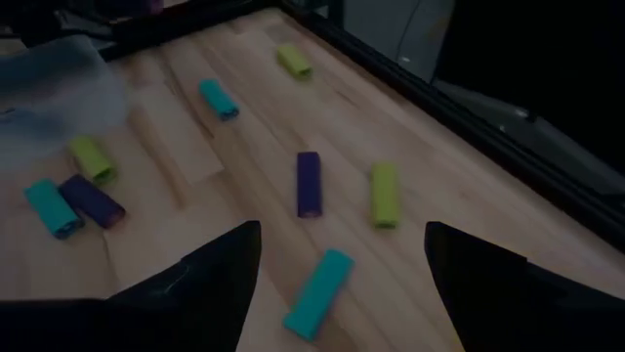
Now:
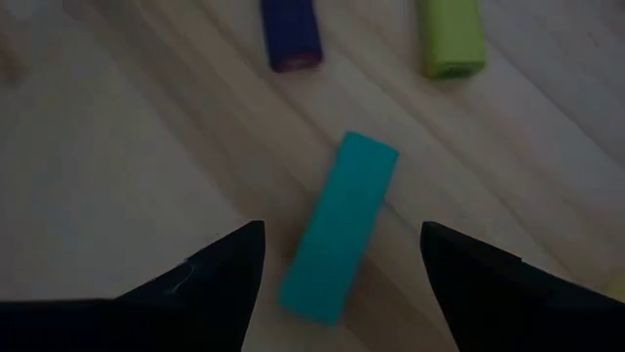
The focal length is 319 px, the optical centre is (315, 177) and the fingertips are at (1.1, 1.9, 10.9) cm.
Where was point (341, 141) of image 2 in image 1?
[326, 253]
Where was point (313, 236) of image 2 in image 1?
[306, 293]
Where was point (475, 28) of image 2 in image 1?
[394, 206]
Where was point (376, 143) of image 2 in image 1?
[342, 254]
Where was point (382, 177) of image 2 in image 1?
[343, 270]
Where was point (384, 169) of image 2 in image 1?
[344, 267]
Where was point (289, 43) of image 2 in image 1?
[307, 203]
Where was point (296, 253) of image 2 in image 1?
[296, 302]
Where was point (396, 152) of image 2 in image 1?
[352, 260]
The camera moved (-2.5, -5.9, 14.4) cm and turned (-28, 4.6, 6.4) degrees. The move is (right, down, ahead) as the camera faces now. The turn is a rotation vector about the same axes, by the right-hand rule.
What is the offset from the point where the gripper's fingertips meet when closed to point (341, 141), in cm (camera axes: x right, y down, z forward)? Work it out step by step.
Same point in image 1: (326, 253)
Lens distortion: small
Without the rotation = (326, 253) rotated by (28, -4.6, -6.4) degrees = (299, 94)
Disparity in y = 94 - 141 = -47 px
Pixels from centre = 94 - 177 = -83 px
Depth = (focal length * move down - pixels from centre * move ahead) / disparity = (319 * (-5.9) - (-83) * 14.4) / (-47) = (-1882.1 - (-1195.2)) / (-47) = -686.9 / (-47) = 14.6 cm
Right of the camera = (x - centre x) * depth / focal length = (341 - 315) * 14.6 / 319 = 1.2 cm
Down from the camera = (y - centre y) * depth / focal length = (141 - 177) * 14.6 / 319 = -1.6 cm
Offset = (right, down, depth) - fingertips = (1.2, -1.6, 14.6) - (1.1, 1.9, 10.9) = (0.1, -3.5, 3.7) cm
Between the fingers? no
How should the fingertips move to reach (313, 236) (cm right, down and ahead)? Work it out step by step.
Same point in image 1: (306, 293)
Lens distortion: small
Without the rotation = (306, 293) rotated by (28, -4.6, -6.4) degrees = (285, 134)
Disparity in y = 134 - 236 = -102 px
Pixels from centre = 134 - 177 = -43 px
Depth = (focal length * move down - pixels from centre * move ahead) / disparity = (319 * (-5.9) - (-43) * 14.4) / (-102) = (-1882.1 - (-619.2)) / (-102) = -1262.9 / (-102) = 12.4 cm
Right of the camera = (x - centre x) * depth / focal length = (313 - 315) * 12.4 / 319 = -0.1 cm
Down from the camera = (y - centre y) * depth / focal length = (236 - 177) * 12.4 / 319 = 2.3 cm
Offset = (right, down, depth) - fingertips = (-0.1, 2.3, 12.4) - (1.1, 1.9, 10.9) = (-1.2, 0.4, 1.5) cm
Between the fingers? maybe
